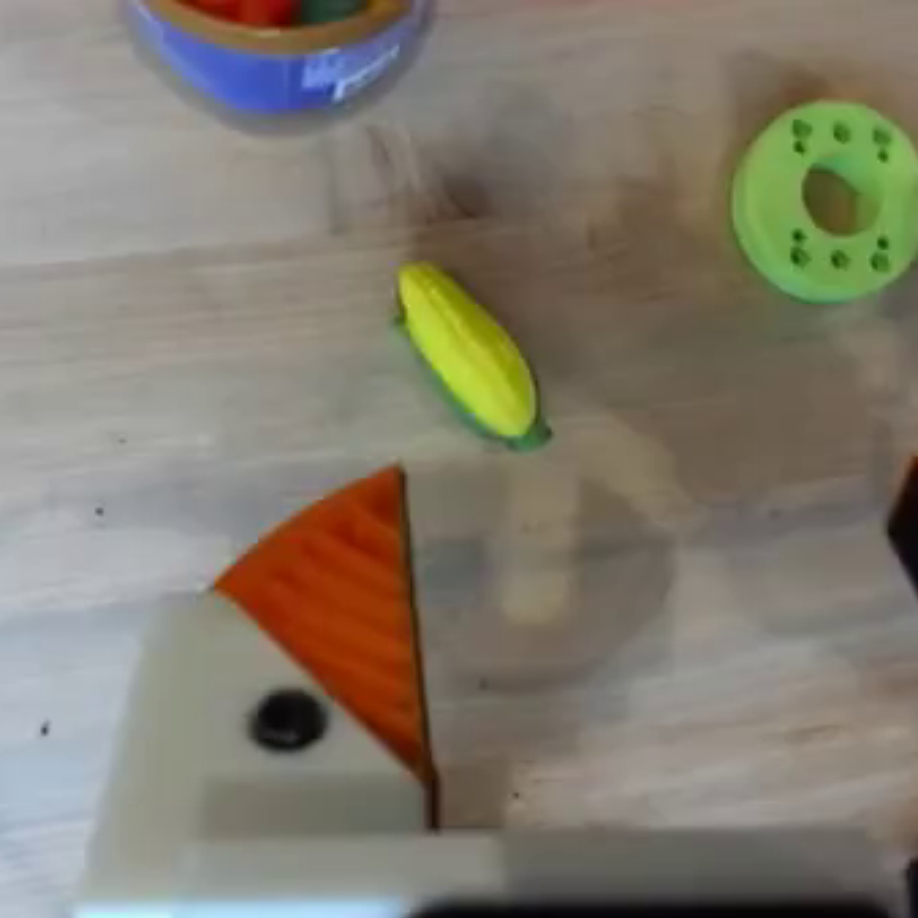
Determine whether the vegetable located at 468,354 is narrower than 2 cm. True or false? False.
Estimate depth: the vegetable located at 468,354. Approximately 40 cm.
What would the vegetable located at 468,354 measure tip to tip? Approximately 9 cm.
